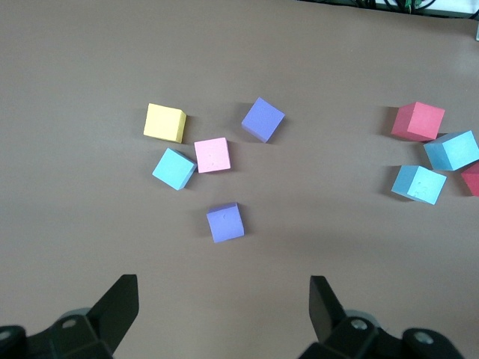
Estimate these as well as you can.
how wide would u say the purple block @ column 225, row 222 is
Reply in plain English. Close to 0.061 m.
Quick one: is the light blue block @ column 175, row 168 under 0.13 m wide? Yes.
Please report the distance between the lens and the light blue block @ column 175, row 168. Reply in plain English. 0.552 m.
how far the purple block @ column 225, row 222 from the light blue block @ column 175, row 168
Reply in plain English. Straight line: 0.141 m.
